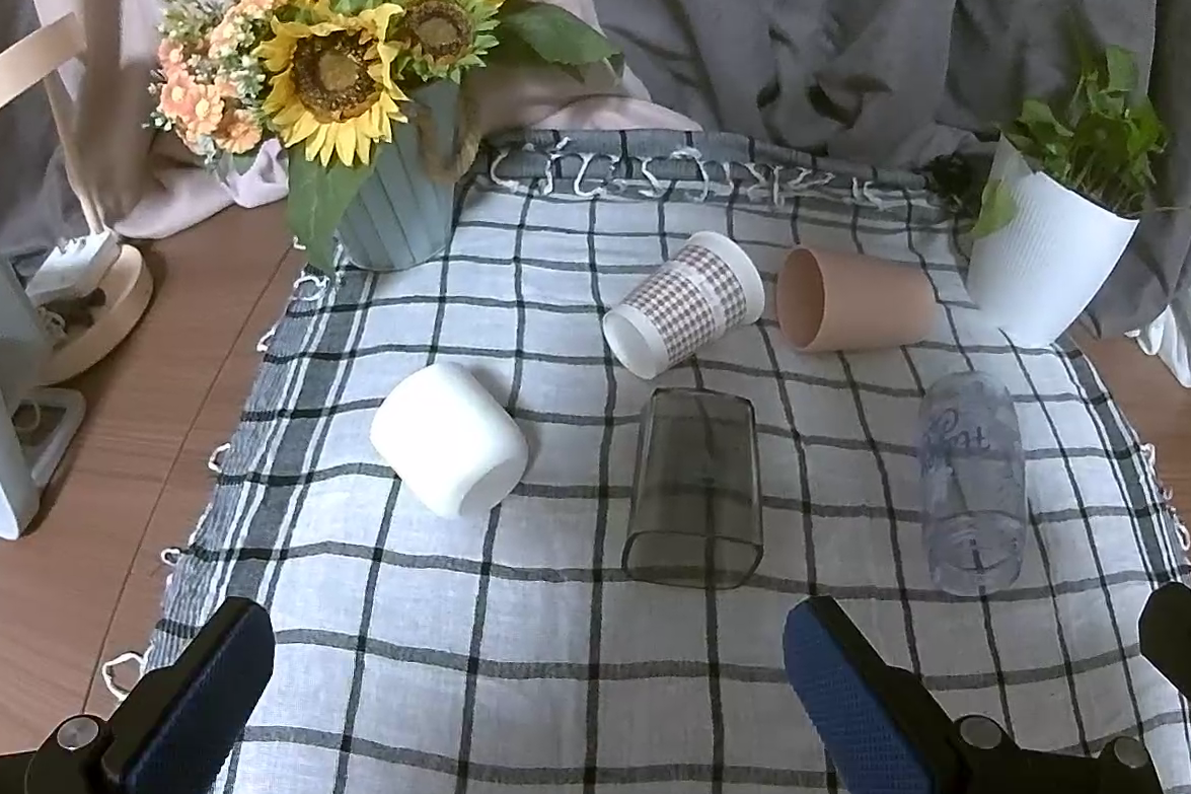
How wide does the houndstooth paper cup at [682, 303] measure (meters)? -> 0.057 m
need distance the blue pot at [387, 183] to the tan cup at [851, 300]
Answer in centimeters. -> 33.2 cm
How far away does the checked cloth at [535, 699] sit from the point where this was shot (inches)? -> 11.0 in
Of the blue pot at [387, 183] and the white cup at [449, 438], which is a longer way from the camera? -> the blue pot
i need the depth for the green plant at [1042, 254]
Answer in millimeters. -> 346 mm
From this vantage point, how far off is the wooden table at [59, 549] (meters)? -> 0.345 m
